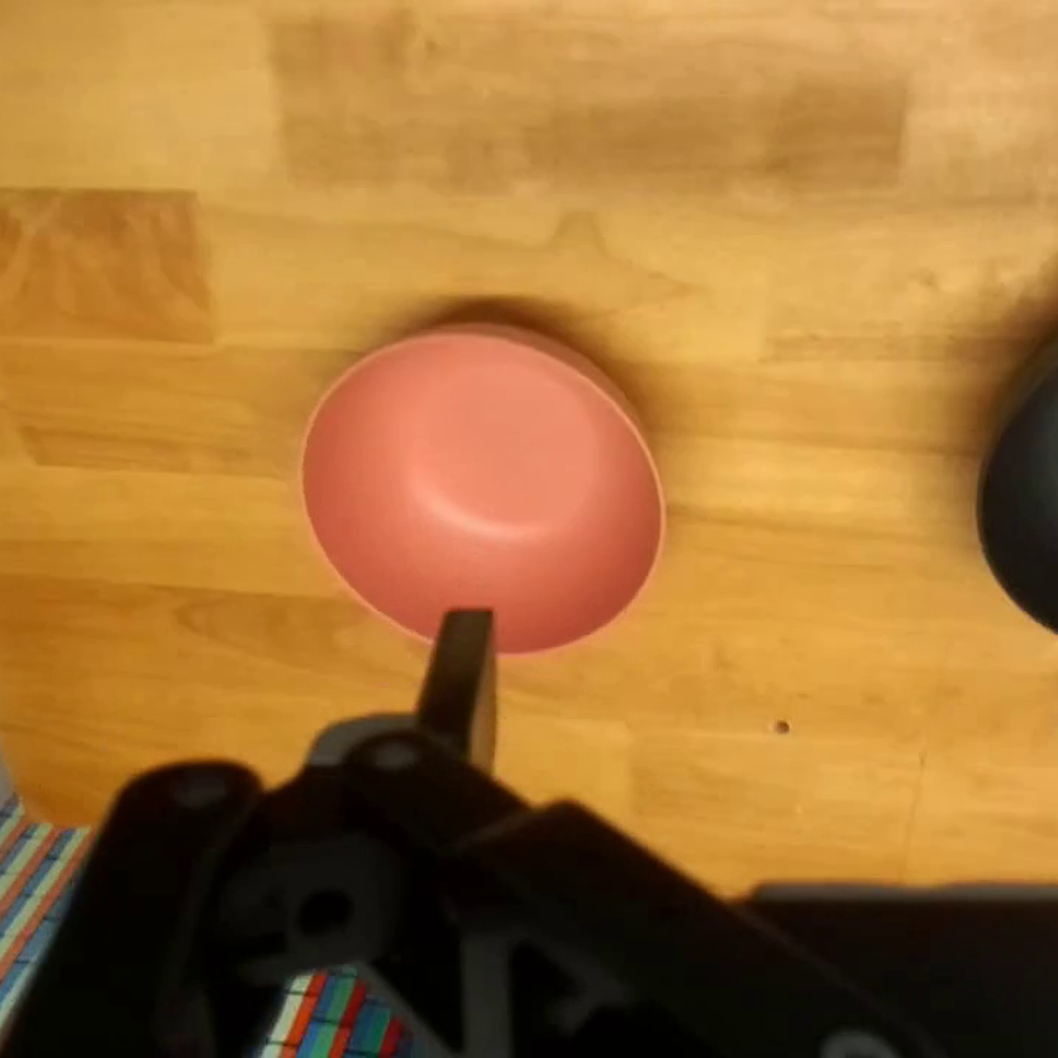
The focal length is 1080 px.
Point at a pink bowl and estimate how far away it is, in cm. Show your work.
Position in the image: (482, 490)
Endpoints: (303, 490), (660, 490)
Apparent size = 660 − 303 = 357 px
Real size ≈ 16.9 cm
Distance from the camera = focal length × real size / apparent size = 1080 × 16.9 / 357 = 51.1 cm
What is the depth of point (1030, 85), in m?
0.42
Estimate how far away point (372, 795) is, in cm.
10.8
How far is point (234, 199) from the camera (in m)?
0.50
